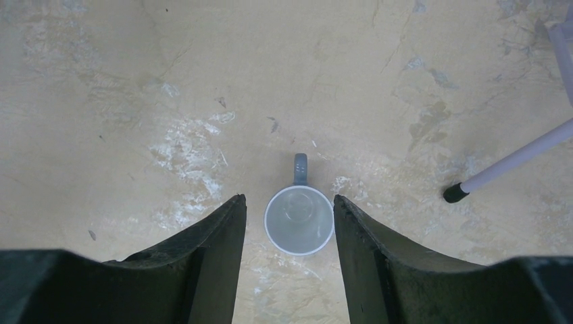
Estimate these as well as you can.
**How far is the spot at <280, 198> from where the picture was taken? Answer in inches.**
The camera is 11.8 in from the spot at <280, 198>.

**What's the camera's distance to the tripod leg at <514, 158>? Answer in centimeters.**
I'd estimate 29.6 cm.

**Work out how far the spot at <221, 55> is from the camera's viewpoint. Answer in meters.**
Looks like 0.363 m.

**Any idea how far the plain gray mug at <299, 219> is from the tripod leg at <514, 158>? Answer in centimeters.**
About 23.0 cm, straight-line.

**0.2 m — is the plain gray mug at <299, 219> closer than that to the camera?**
Nope.

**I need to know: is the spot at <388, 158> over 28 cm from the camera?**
Yep.

